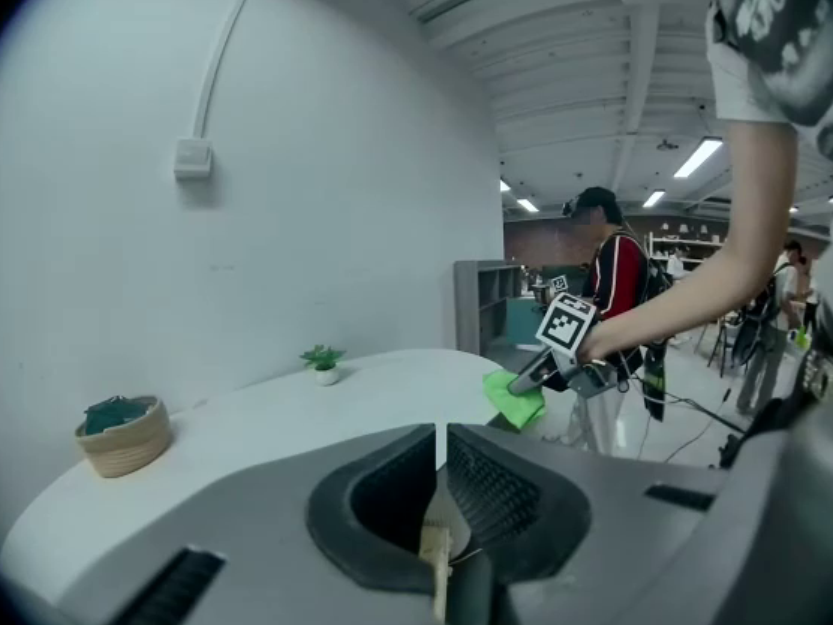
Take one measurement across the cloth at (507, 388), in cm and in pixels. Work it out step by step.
True size ≈ 11.9 cm
Opposite edges: (491, 372), (536, 417)
Size in pixels = √((536 - 491)² + (417 - 372)²) = 64 px
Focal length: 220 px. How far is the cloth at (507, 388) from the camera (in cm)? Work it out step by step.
Distance = focal length × true size / size in pixels = 220 × 11.9 / 64 = 40.9 cm
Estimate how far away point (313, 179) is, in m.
0.593
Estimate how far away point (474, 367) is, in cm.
58.9
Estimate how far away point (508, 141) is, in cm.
236.4
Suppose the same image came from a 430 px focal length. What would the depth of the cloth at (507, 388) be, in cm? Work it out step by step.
Distance = focal length × true size / size in pixels = 430 × 11.9 / 64 = 80.0 cm
